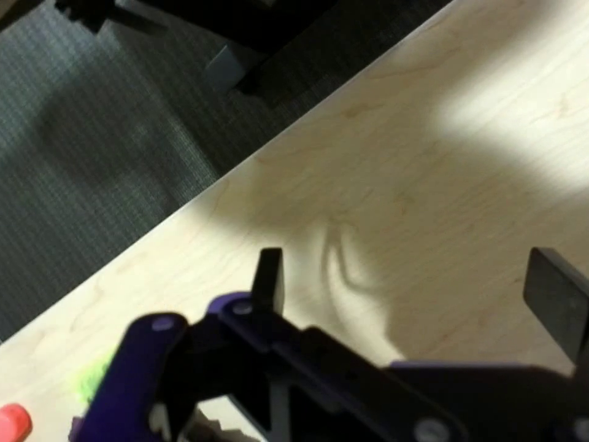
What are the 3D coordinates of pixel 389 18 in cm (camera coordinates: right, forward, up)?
(21.6, 100.9, 45.8)

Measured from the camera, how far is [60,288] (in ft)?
4.633

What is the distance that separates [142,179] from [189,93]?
0.275 m

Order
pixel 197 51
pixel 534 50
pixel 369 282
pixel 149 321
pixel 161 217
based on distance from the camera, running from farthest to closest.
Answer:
pixel 161 217 > pixel 197 51 > pixel 369 282 > pixel 534 50 > pixel 149 321

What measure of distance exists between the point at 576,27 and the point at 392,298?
21.7cm

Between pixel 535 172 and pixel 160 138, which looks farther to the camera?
pixel 160 138

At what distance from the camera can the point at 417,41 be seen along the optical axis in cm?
29.9

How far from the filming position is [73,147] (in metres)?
1.303

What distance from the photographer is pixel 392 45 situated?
1019 mm

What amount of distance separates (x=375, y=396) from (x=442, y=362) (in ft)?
0.952

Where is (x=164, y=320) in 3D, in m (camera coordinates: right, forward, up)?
(-0.031, 0.109, -0.024)

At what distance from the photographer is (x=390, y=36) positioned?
101.6 cm

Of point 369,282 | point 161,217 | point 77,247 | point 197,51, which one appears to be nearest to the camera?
point 369,282

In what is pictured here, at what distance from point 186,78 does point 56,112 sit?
0.409 meters

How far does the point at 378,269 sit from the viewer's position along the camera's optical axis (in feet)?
1.106

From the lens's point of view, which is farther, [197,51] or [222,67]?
[197,51]

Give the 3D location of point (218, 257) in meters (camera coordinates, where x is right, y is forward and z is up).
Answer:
(-0.062, 0.372, -0.030)

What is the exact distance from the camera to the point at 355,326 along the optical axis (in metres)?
0.352

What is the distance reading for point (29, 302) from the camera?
1.453 metres

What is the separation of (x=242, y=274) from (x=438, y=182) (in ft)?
0.560

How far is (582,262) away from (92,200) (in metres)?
1.285

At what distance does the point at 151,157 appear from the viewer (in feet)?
4.075

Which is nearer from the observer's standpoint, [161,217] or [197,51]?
[197,51]
